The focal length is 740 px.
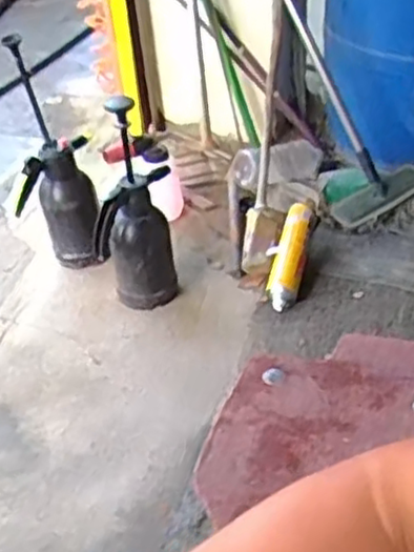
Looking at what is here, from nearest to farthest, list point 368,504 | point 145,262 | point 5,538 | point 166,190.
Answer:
point 368,504, point 5,538, point 145,262, point 166,190

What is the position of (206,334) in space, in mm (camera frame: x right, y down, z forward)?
(-1, 122, 1524)

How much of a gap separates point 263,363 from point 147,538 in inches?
16.39

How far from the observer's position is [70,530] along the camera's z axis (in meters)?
1.17

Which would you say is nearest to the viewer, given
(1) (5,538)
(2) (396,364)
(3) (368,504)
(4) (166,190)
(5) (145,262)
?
(3) (368,504)

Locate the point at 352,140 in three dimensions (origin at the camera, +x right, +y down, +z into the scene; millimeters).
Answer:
(347, -320, 1776)

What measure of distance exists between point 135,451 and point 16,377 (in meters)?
0.33

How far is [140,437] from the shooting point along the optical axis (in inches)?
51.06

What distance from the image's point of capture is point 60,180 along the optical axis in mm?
1603

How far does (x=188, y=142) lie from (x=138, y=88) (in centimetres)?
21.7

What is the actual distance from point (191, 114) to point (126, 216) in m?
0.74

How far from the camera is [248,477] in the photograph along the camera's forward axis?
119.9cm

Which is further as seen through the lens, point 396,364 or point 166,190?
point 166,190

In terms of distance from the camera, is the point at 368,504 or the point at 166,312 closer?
the point at 368,504

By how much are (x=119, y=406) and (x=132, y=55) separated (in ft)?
3.70

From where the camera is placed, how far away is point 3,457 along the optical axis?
128.7cm

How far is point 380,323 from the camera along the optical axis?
1.46 m

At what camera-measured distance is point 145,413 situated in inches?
53.05

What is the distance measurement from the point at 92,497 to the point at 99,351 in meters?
0.35

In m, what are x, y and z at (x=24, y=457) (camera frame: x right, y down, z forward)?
(-0.313, 0.314, 1.275)

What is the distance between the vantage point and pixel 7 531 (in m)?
1.17

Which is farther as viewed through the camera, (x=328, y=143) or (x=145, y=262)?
(x=328, y=143)

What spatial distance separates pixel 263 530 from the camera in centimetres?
42.9
